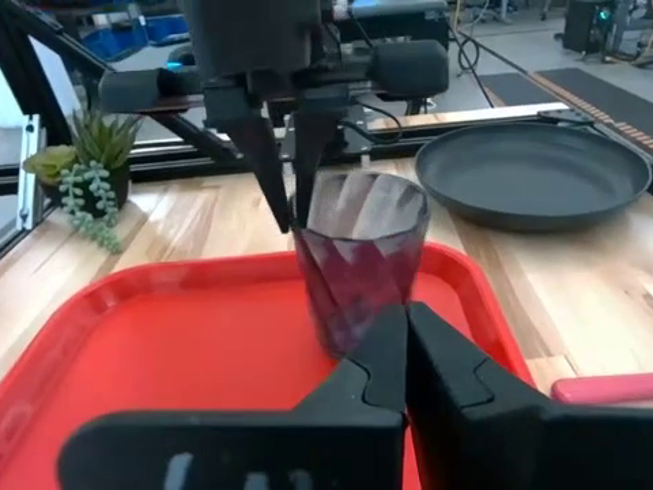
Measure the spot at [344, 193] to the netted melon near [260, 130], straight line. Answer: No netted melon in view
please estimate depth for the spot at [91, 162] Answer: 520 mm
Estimate how far from the lens the cup is. Answer: 246 mm
